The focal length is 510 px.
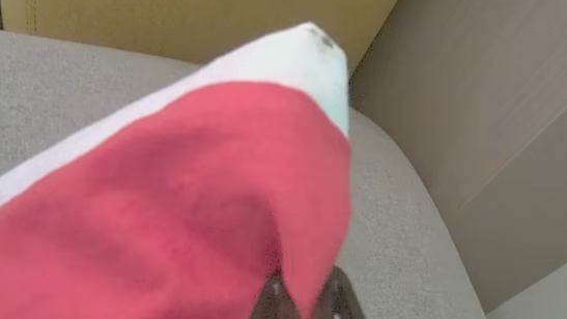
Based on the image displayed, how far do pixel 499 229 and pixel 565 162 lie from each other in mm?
87

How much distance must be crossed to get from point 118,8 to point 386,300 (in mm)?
278

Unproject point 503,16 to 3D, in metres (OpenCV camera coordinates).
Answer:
(0.157, -0.101, 0.377)

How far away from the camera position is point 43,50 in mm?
313

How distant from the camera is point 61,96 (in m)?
0.287

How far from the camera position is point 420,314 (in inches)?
11.34

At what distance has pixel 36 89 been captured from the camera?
0.929 ft

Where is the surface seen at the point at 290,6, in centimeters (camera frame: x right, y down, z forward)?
(0.6, -11.6, 41.7)

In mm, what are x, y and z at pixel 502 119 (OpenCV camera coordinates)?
(157, -28, 371)

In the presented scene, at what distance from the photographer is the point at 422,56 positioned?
447mm

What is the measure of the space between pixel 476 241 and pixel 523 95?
0.467 ft

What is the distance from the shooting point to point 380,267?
298mm

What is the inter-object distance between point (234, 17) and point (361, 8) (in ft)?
0.349

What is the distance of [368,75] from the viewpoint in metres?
0.511

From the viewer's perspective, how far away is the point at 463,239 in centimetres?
43.1

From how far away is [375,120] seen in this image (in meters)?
0.495
